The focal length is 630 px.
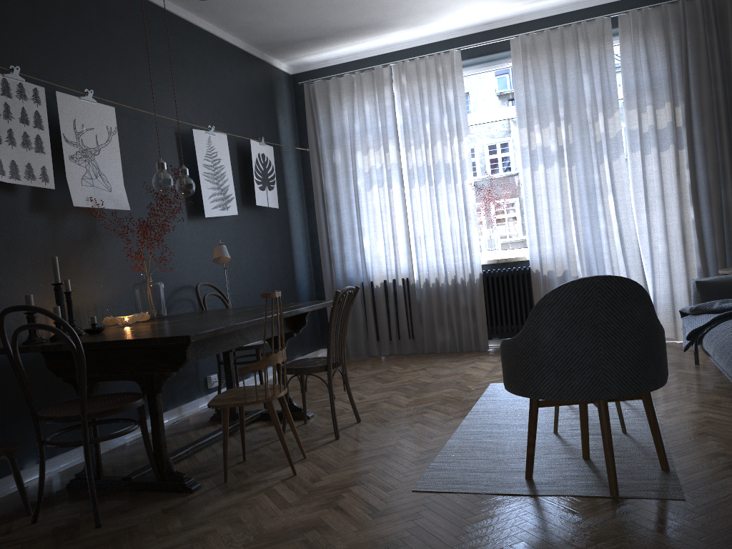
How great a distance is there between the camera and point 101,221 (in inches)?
153

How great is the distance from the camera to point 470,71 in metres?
6.11

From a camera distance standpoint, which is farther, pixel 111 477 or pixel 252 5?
pixel 252 5

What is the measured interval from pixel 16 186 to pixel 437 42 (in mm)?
4084

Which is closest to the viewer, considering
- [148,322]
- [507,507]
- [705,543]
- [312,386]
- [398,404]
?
[705,543]

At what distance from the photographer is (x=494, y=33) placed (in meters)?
5.83

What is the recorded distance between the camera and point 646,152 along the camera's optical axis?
526cm

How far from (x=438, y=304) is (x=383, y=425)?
2.54 m

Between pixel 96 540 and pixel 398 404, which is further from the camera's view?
pixel 398 404

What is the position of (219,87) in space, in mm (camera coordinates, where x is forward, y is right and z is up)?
(5259, -1219, 1635)

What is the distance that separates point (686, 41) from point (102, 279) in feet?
15.7

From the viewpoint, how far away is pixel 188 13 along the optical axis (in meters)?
4.88

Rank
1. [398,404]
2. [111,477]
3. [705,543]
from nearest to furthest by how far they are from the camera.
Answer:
[705,543], [111,477], [398,404]

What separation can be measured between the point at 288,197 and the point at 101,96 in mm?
2483

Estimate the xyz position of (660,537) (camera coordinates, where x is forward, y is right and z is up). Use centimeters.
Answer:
(197, 91, -78)

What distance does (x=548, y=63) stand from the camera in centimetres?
552

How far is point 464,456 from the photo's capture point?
2.92 metres

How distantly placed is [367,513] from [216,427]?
189 centimetres

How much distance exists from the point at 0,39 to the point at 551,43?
13.8 ft

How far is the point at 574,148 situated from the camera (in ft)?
18.0

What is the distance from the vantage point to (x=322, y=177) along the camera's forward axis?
6.33 metres

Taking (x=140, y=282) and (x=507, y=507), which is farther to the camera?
(x=140, y=282)

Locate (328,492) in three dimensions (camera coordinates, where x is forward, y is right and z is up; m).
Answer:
(2.65, -0.16, -0.87)
